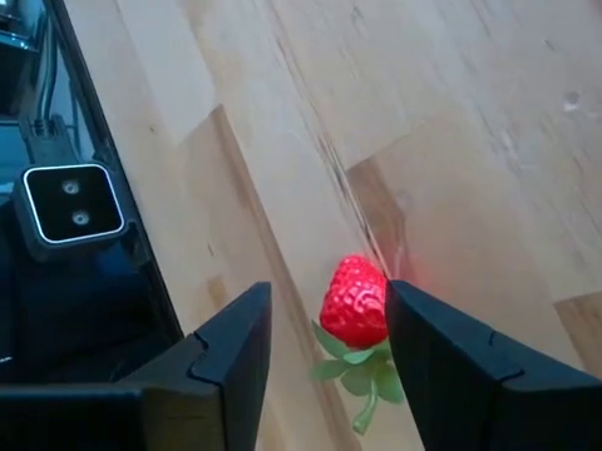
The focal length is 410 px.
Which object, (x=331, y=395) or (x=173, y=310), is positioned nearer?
(x=331, y=395)

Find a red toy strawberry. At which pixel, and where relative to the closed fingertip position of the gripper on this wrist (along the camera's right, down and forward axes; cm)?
[356, 302], offset (0.8, 0.5, 1.5)

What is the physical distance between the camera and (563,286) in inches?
4.31

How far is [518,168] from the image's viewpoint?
0.368ft

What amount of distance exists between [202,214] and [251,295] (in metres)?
0.11

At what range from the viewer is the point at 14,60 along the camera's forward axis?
2.24m

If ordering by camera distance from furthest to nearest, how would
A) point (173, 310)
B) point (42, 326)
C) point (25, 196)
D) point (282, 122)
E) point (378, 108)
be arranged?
point (42, 326) > point (173, 310) > point (25, 196) > point (282, 122) > point (378, 108)

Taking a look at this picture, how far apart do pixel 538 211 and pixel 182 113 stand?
15.9 centimetres

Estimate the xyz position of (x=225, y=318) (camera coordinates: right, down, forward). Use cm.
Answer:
(-1.5, 1.8, 8.0)

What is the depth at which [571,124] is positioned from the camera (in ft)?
0.34

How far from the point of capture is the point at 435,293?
0.13 metres

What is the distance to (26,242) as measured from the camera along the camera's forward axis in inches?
7.92

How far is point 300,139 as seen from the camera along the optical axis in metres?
0.16

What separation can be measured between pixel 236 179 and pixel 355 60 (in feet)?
0.24

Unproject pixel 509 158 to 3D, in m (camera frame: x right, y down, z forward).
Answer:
(0.058, -0.019, 0.113)

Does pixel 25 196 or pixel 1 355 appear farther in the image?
pixel 1 355

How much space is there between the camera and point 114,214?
8.75 inches

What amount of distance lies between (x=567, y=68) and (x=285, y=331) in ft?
0.44
